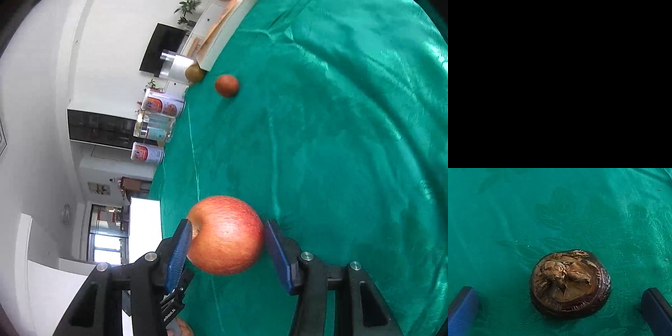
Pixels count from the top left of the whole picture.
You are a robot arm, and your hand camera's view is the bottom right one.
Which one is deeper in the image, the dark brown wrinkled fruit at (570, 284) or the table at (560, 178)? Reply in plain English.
Of the table at (560, 178) and the dark brown wrinkled fruit at (570, 284), the camera is farther from the table.
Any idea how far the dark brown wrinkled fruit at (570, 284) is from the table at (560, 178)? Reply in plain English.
Going straight from the dark brown wrinkled fruit at (570, 284) to the table at (560, 178) covers 11 cm.
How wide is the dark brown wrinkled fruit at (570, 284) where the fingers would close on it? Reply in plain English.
For the dark brown wrinkled fruit at (570, 284), the width is 4 cm.
